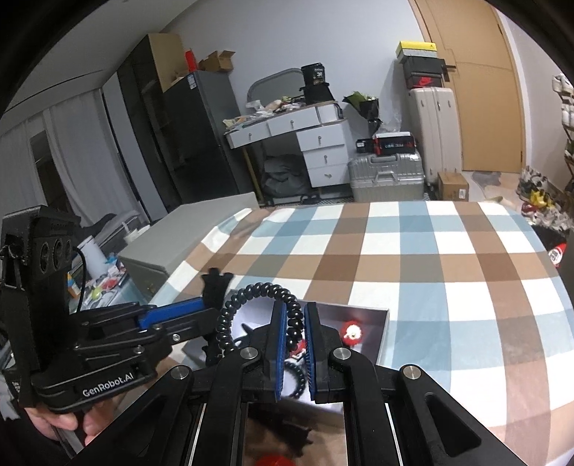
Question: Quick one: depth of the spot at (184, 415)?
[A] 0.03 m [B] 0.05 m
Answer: B

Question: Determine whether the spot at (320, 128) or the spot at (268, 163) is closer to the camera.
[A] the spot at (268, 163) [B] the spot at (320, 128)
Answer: B

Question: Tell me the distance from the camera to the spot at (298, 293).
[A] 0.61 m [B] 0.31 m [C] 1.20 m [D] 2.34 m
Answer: B

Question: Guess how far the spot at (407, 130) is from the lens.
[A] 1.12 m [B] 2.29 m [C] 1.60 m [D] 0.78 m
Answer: C

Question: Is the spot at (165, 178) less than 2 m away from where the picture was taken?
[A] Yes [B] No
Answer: B

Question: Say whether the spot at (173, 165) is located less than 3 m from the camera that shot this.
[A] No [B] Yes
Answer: B

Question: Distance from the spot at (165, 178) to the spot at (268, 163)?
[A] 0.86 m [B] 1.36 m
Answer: B

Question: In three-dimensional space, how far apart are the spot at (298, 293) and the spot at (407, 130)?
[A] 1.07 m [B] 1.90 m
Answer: B

